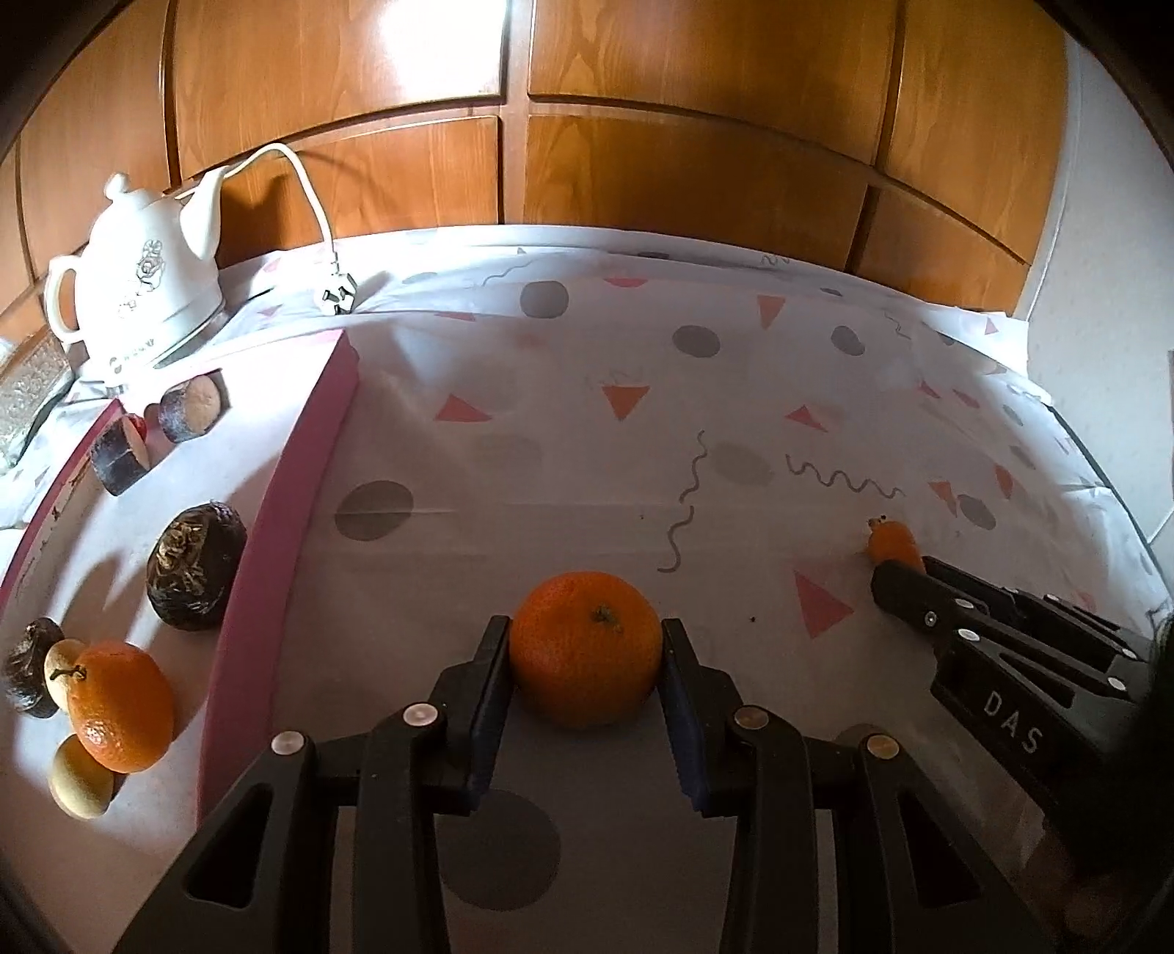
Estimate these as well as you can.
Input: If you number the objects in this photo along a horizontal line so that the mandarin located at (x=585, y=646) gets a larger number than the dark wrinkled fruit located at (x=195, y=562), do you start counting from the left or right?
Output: left
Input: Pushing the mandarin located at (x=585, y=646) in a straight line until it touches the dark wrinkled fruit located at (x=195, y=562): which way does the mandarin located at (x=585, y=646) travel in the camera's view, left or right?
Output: left
